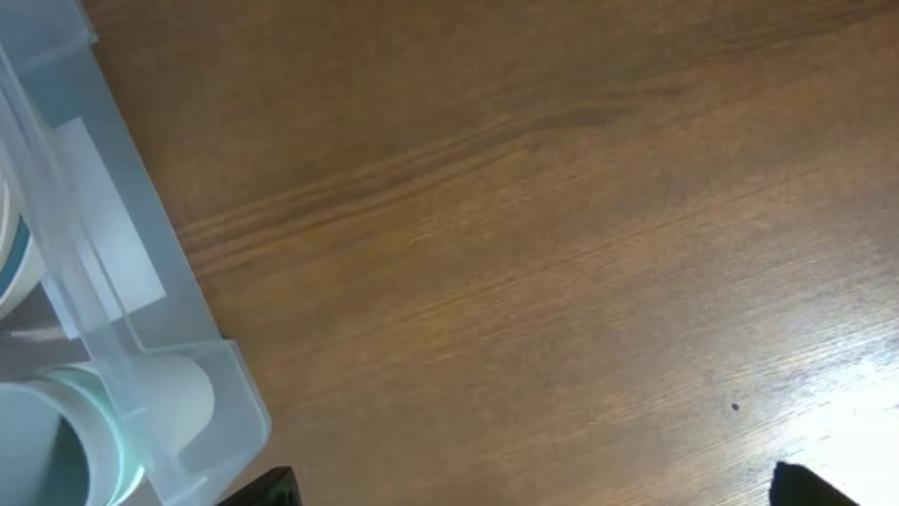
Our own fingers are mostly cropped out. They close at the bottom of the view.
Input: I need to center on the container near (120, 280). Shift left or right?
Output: Left
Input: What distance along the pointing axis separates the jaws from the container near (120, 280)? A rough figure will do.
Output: 11 in
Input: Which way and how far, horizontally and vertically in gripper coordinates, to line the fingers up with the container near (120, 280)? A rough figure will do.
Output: Left: 10 in, down: 4 in
